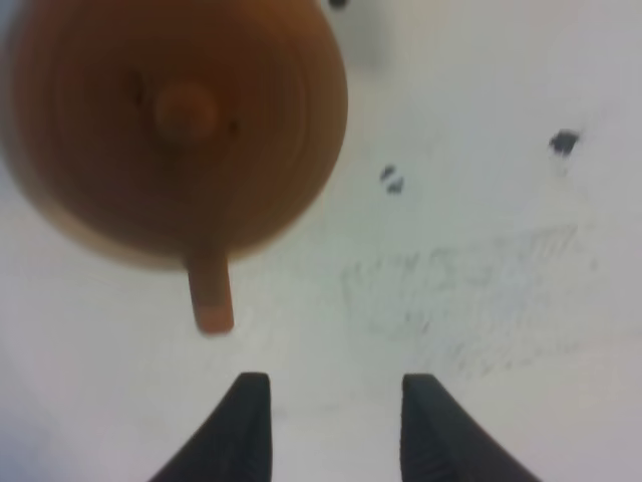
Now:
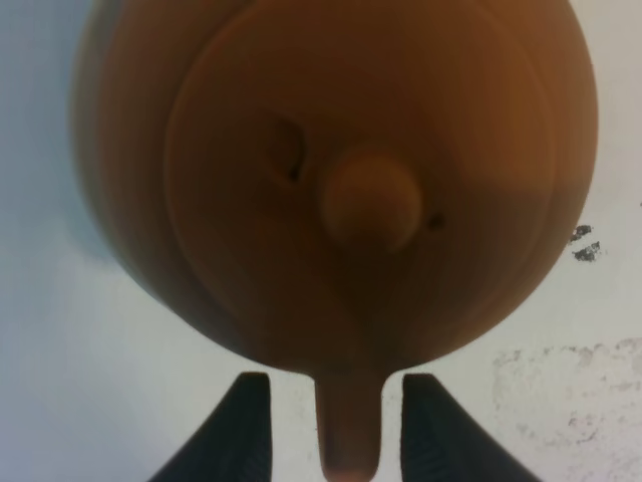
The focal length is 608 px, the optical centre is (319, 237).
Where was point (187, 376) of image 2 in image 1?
[103, 309]
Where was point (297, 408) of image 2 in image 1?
[195, 327]
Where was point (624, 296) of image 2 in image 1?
[429, 216]
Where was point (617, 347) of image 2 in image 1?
[432, 256]
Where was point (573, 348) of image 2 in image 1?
[399, 259]
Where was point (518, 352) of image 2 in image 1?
[357, 267]
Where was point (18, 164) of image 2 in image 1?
out of view
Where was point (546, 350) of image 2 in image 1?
[379, 263]
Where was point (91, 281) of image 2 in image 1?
[19, 237]
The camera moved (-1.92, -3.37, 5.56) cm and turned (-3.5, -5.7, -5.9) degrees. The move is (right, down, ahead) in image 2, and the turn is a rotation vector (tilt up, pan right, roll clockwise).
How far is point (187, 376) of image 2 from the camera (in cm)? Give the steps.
Same point in image 1: (103, 309)
Lens distortion: small
Without the rotation = (103, 309) rotated by (3.5, 5.7, 5.9) degrees = (166, 251)
Parallax in y = 251 - 376 = -125 px
Pixels from centre = 251 - 237 = 14 px
Depth = (focal length * move down - pixels from centre * move ahead) / parallax = (608 * (-3.37) - 14 * 5.56) / (-125) = (-2048.96 - 77.84) / (-125) = -2126.8 / (-125) = 17.0 cm
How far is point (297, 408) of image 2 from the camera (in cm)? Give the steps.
Same point in image 1: (195, 327)
Lens distortion: small
Without the rotation = (195, 327) rotated by (3.5, 5.7, 5.9) degrees = (251, 278)
Parallax in y = 278 - 408 = -130 px
Pixels from centre = 278 - 237 = 41 px
Depth = (focal length * move down - pixels from centre * move ahead) / parallax = (608 * (-3.37) - 41 * 5.56) / (-130) = (-2048.96 - 227.96) / (-130) = -2276.92 / (-130) = 17.5 cm
